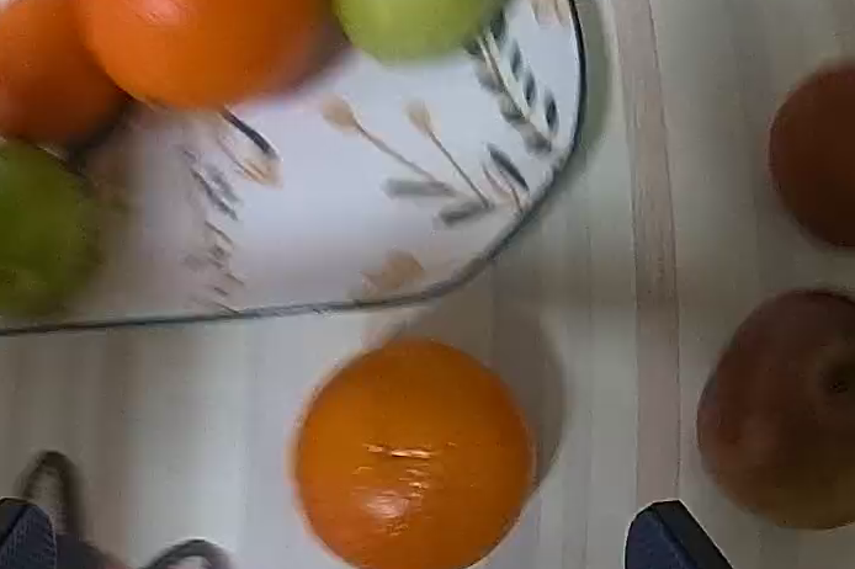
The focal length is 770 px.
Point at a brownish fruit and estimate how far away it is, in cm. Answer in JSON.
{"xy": [811, 409], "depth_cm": 15.3}
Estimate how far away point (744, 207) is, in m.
0.212
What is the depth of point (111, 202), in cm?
26.4
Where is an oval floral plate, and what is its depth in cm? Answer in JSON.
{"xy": [366, 187], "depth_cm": 23.8}
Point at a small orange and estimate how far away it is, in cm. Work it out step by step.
Location: (414, 448)
Edges: (327, 546), (497, 377)
Size in the image = sqrt((497 - 327)**2 + (546 - 377)**2) = 240 px
Physical size ~ 6.1 cm
Distance = focal length * physical size / size in the image = 770 * 6.1 / 240 = 19.6 cm
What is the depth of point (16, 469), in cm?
26.5
